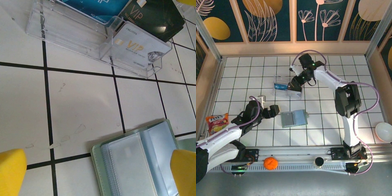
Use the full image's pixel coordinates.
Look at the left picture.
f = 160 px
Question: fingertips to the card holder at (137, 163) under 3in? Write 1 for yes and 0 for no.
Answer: 0

